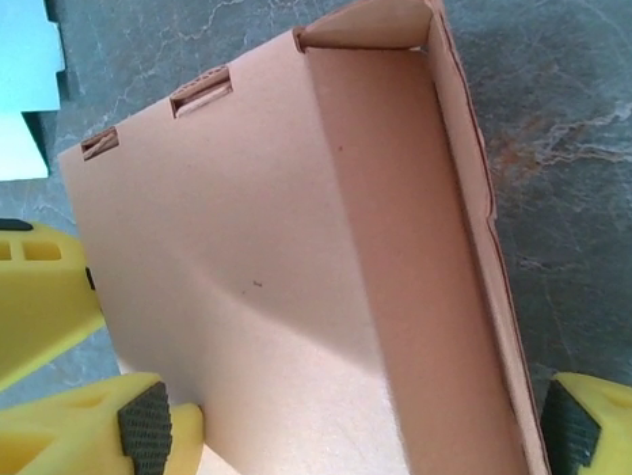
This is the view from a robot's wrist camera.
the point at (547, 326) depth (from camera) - 11.0 cm
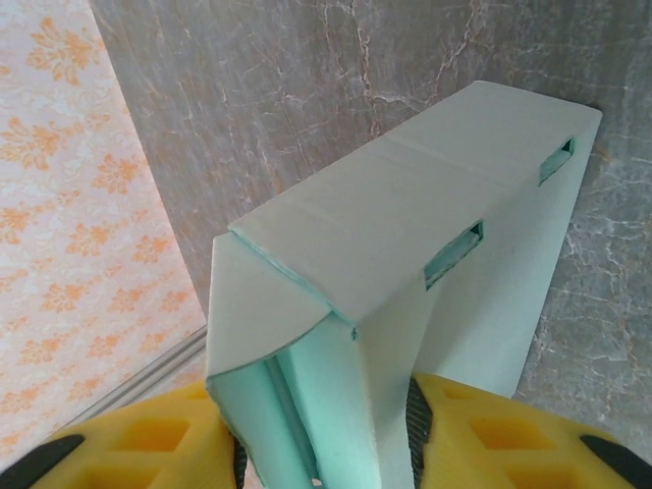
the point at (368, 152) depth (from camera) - 10.5 cm
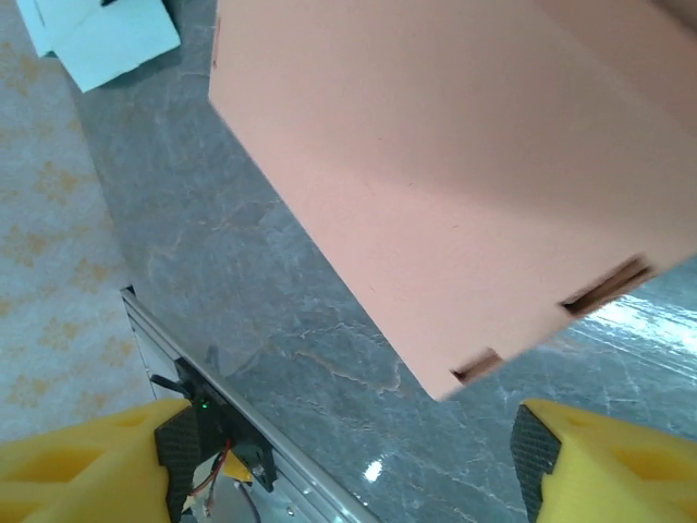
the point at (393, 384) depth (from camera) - 22.3 cm
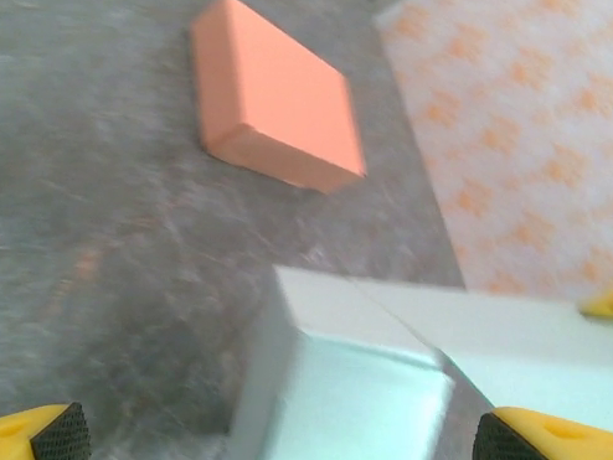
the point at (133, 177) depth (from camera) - 27.3 cm
